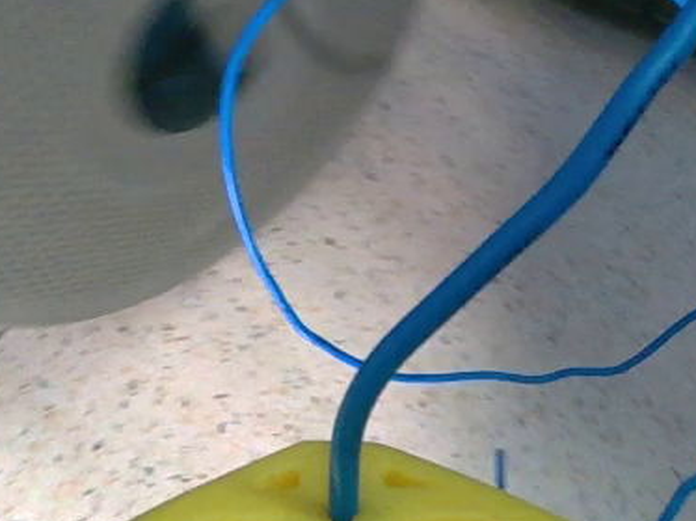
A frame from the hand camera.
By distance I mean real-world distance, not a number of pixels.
What is the direct line distance between point 414,445 and point 438,209? Tell me briefly.

Roughly 10.1 cm.

I need the actual distance from point 672,386 to point 432,192, not the on-screen one. Tell me briefly.

12.3 cm or so.

Let me know the depth of point 678,166. Answer in a sentence.

It's roughly 33.1 cm from the lens.

So how far away from us is point 414,445 in this picture? Answer in a sentence.

Point 414,445 sits about 27.7 cm away.

What's the camera depth reading for point 438,209? Tell me briefly.

Maybe 31.8 cm.

